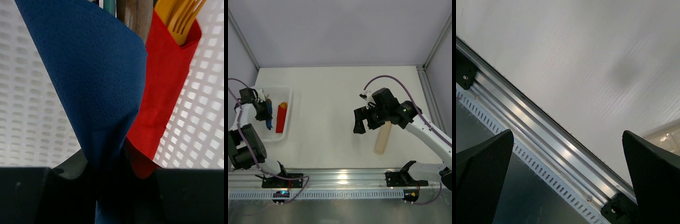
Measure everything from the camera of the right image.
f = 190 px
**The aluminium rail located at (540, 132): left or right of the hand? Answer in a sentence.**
From the hand's current position, the aluminium rail located at (540, 132) is to the left.

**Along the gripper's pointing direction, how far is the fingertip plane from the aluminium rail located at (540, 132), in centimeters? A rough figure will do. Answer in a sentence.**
Projected onto the approach axis, the distance from the fingertips to the aluminium rail located at (540, 132) comes to 14 centimeters.

